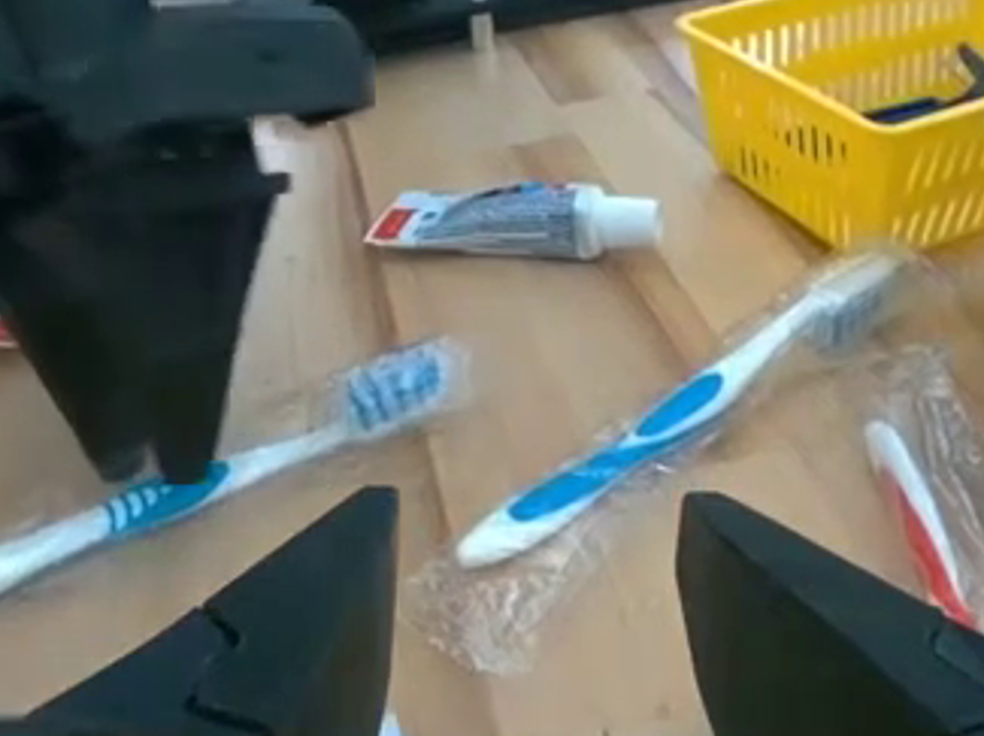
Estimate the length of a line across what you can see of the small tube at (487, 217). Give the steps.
Real size ≈ 10.2 cm
Edge pixels: (384, 212), (659, 226)
Size in pixels = √((659 - 384)² + (226 - 212)²) = 275 px
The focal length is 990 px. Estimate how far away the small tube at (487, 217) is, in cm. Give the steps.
Distance from the camera = focal length · real size / size in pixels = 990 · 10.2 / 275 = 36.7 cm
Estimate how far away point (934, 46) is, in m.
0.393
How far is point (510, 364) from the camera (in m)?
0.296
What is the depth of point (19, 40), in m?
0.192
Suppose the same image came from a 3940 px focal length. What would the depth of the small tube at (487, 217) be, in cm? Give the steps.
Distance from the camera = focal length · real size / size in pixels = 3940 · 10.2 / 275 = 146.1 cm
